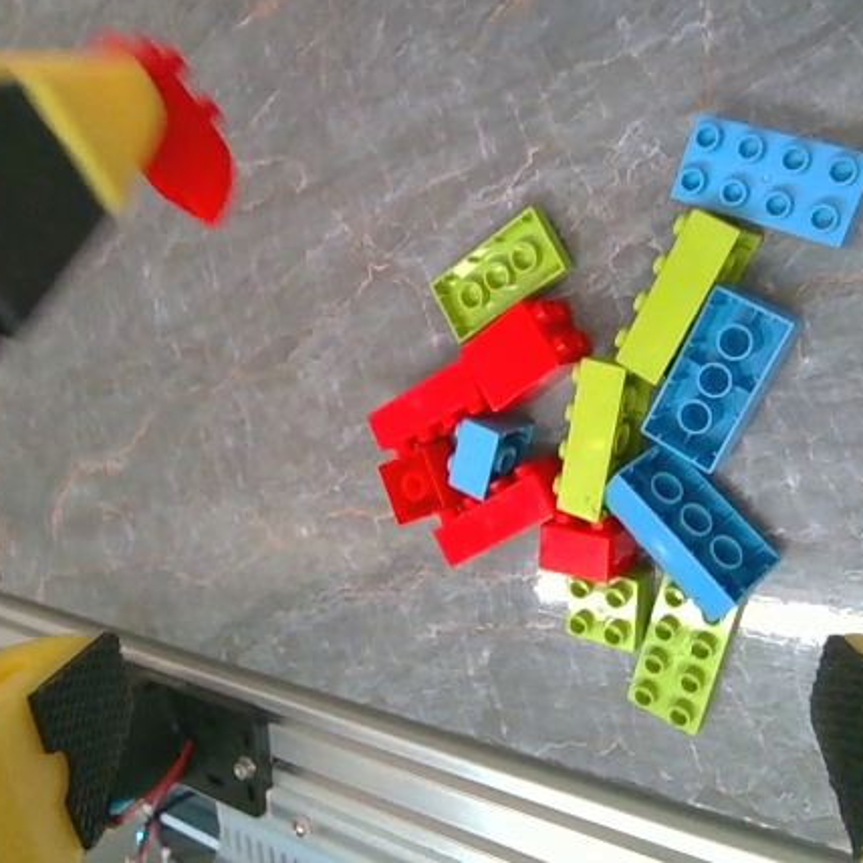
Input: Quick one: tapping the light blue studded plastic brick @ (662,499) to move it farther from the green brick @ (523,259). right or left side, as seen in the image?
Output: left
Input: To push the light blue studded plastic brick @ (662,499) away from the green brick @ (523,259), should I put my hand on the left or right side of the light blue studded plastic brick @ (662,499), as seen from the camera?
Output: left
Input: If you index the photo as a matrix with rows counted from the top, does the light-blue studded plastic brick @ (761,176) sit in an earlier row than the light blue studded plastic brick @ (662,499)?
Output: yes
